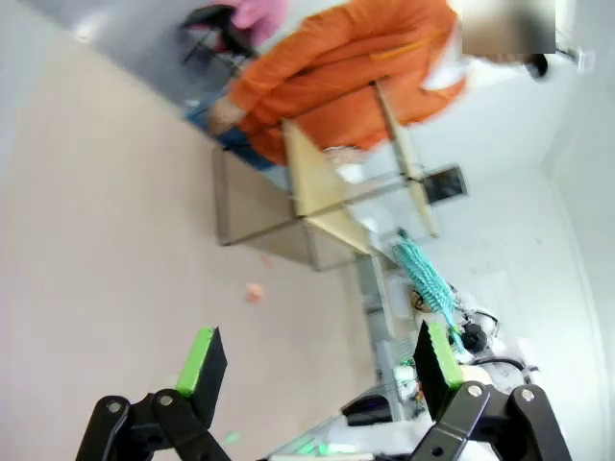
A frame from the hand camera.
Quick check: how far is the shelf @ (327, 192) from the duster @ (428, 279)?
The shelf @ (327, 192) and the duster @ (428, 279) sit about 494 millimeters from each other.
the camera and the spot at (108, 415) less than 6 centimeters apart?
No
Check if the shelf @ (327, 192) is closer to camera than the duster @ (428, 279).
Yes
